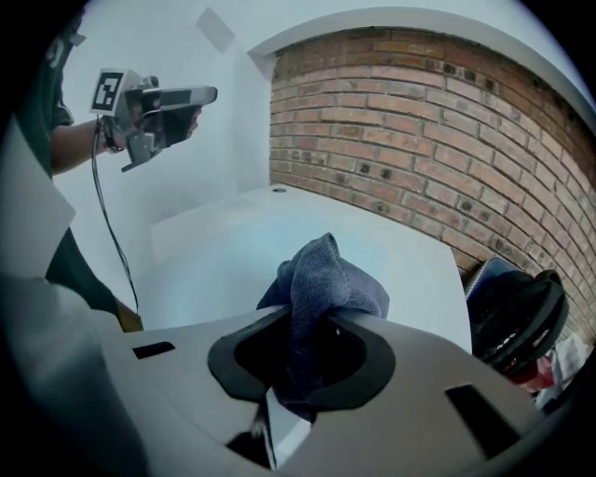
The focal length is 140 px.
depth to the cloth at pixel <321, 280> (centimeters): 9.2
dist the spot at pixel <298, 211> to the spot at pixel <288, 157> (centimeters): 35.3
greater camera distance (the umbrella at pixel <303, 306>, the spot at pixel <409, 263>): umbrella not found
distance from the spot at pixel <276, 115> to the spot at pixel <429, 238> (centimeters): 84.5
